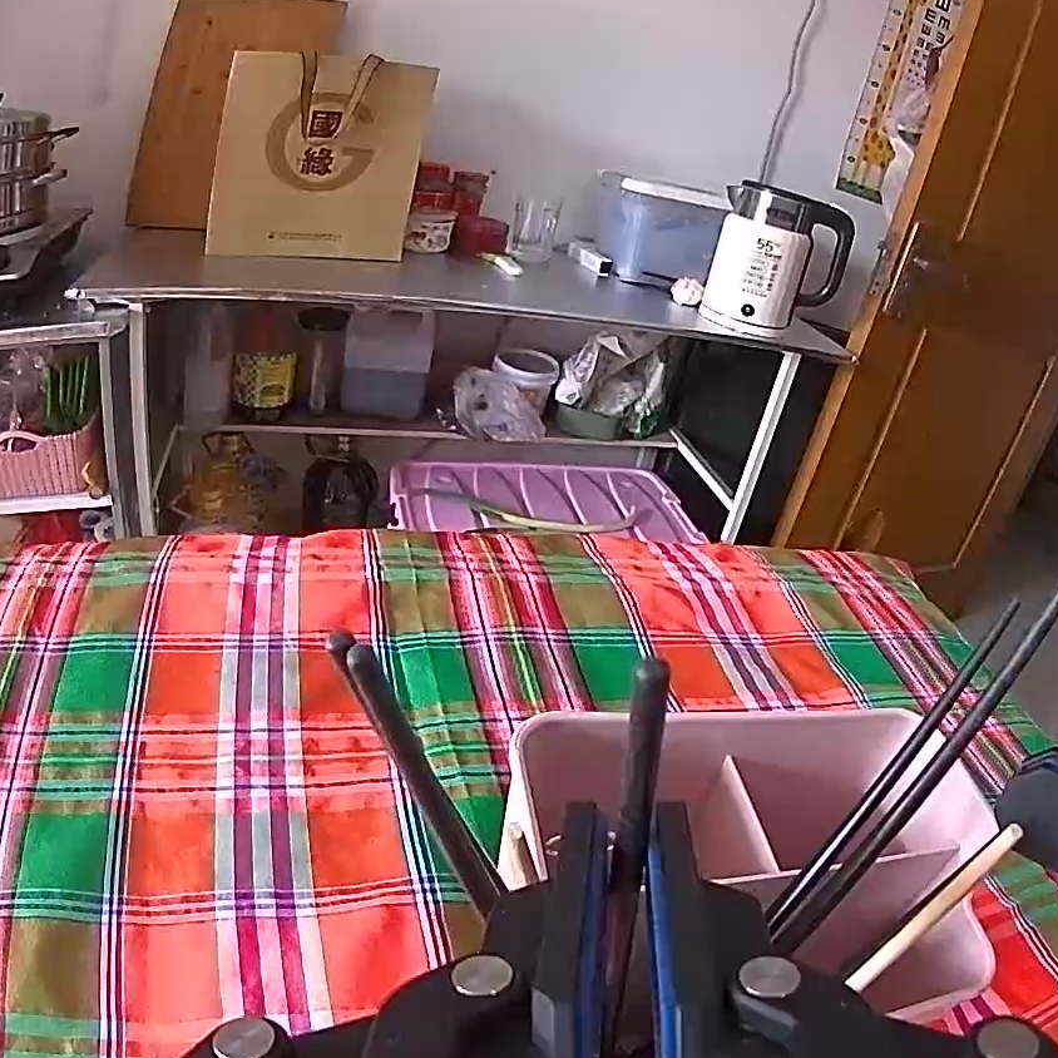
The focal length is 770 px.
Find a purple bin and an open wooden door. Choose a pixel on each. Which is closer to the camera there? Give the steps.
Purple bin: at (540, 500), depth ≈ 135.6 cm
Open wooden door: at (1031, 188), depth ≈ 115.8 cm
Compare the depths: 115.8 < 135.6
Answer: open wooden door
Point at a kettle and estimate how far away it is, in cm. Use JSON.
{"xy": [772, 256], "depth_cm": 106.6}
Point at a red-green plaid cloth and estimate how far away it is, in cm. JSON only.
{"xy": [139, 814], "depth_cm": 28.7}
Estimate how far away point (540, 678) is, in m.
0.428
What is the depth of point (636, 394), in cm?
148.3
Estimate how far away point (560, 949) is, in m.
0.085
